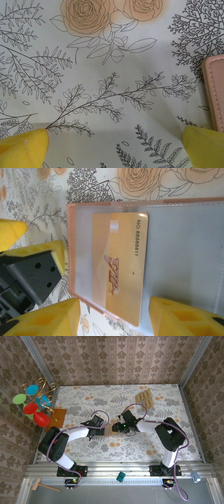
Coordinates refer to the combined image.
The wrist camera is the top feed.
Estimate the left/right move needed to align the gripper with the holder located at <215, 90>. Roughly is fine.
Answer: right: 6 centimetres
